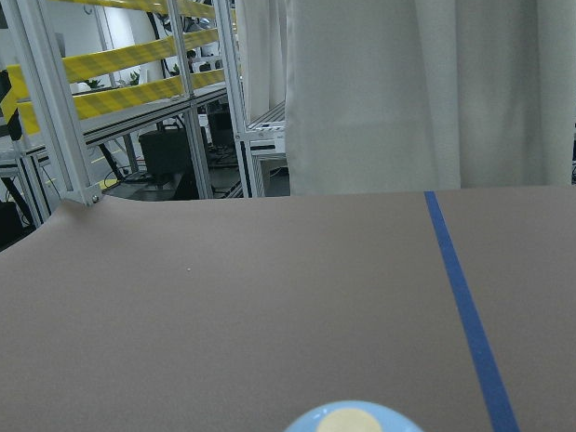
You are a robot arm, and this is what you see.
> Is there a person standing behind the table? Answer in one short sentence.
No, nobody can be seen behind the table.
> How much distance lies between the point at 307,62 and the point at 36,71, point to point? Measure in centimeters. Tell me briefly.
Best guess: 62.1 centimeters.
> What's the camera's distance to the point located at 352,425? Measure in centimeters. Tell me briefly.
Roughly 19.1 centimeters.
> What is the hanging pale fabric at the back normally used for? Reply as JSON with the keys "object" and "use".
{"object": "curtain", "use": "screening off an area or blocking light"}
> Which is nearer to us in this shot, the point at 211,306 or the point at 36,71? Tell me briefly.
The point at 211,306 is closest.
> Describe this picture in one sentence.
A brownish tabletop with a blue stripe along it and a rounded light-blue object with a cream center at the near edge, with pale curtains and metal frames marked with yellow bands behind it.
